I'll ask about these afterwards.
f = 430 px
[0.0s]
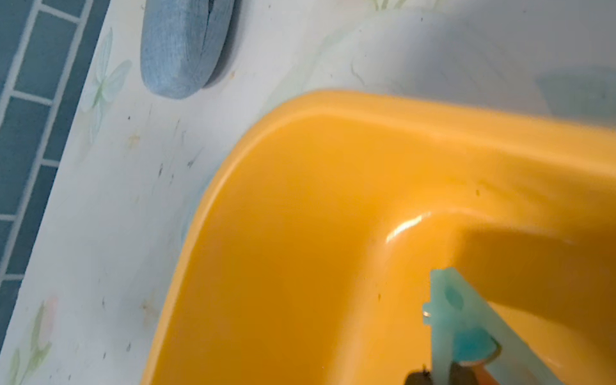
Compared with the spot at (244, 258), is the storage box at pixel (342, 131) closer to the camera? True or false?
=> True
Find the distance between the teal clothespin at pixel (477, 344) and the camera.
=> Maybe 10.0cm.
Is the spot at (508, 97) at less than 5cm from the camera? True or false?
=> False
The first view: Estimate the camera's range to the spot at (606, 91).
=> 10.7cm from the camera.
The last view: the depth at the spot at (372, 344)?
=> About 15.8cm from the camera.
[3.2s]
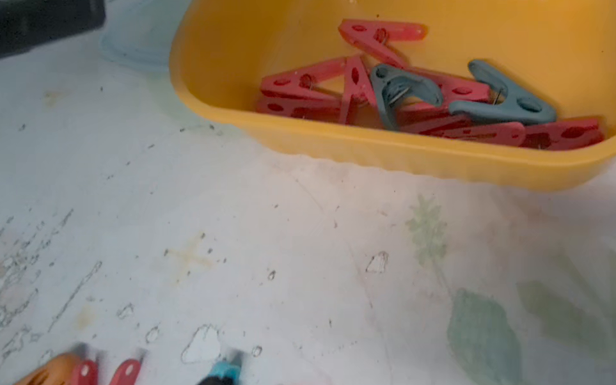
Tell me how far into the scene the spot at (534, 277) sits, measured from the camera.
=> Somewhere near 19.8cm.
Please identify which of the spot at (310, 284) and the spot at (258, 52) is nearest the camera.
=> That's the spot at (310, 284).
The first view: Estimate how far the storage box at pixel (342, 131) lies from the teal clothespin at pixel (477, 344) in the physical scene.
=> About 5.8cm.
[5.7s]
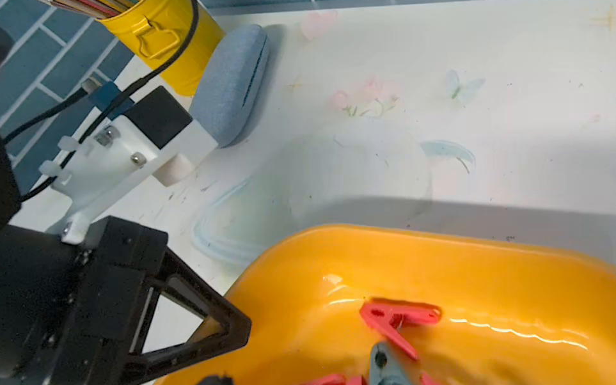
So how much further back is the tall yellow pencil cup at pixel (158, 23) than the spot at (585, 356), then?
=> The tall yellow pencil cup at pixel (158, 23) is 28.9cm farther back.
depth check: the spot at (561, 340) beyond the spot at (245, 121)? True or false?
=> False
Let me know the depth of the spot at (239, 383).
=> I'd say 30.1cm.
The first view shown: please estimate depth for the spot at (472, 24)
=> 14.8cm or so.
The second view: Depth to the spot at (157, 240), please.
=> Somewhere near 30.0cm.
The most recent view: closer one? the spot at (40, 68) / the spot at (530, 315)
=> The spot at (530, 315), it seems.
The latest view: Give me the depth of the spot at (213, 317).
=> I'd say 26.5cm.
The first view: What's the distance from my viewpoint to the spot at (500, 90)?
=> 13.5cm from the camera.
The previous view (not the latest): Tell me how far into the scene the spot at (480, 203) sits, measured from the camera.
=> I'd say 22.1cm.
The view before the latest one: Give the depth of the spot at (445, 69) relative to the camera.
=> Around 25.6cm.
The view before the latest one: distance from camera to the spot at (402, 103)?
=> It's 24.9cm away.
